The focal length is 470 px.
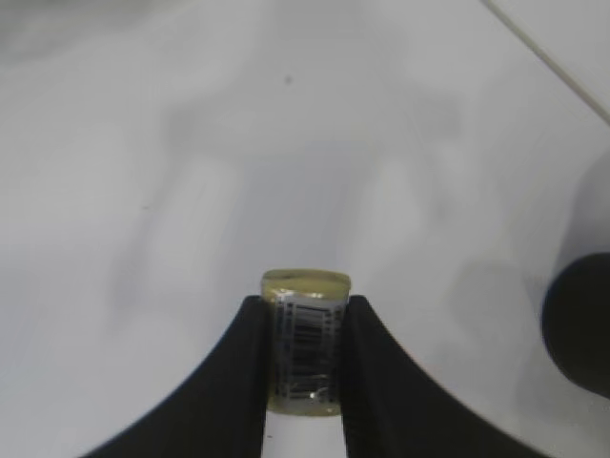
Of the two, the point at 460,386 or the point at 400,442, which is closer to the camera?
the point at 400,442

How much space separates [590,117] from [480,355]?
0.15 metres

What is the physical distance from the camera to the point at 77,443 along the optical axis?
0.754 feet

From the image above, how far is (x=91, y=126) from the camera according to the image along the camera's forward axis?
0.25 m

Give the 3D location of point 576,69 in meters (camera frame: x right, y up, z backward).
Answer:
(0.157, 0.083, -0.275)

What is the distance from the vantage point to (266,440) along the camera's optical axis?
0.24m

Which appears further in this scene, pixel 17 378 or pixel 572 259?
pixel 572 259

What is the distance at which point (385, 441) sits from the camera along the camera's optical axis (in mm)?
62

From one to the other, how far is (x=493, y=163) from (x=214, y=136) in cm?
15.6

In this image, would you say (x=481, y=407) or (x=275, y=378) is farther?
(x=481, y=407)

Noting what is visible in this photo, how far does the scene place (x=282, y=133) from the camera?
257mm

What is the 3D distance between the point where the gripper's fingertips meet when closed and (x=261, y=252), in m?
0.13

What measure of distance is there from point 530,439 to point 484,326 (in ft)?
0.21

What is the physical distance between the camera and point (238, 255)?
24.7cm

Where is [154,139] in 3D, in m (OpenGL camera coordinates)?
(-0.082, 0.038, -0.251)

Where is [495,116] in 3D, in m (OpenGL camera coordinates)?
(0.107, 0.053, -0.267)

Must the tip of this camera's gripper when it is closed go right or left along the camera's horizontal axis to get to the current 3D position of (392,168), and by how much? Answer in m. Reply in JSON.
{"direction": "right", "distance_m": 0.048}

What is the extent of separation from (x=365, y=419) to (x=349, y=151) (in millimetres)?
195

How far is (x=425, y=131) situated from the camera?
0.26 metres

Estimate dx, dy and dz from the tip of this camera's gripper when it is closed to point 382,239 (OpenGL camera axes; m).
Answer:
(0.042, 0.010, -0.134)

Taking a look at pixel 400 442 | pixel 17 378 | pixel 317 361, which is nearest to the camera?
pixel 400 442

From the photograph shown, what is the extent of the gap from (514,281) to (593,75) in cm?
13.0

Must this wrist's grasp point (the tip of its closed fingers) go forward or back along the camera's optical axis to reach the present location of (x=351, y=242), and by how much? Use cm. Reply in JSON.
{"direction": "forward", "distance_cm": 13.3}

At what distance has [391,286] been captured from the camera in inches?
9.96

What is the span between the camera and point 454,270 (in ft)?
0.84

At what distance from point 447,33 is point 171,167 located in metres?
0.17

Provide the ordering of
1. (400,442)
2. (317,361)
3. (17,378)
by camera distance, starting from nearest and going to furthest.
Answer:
(400,442) → (317,361) → (17,378)
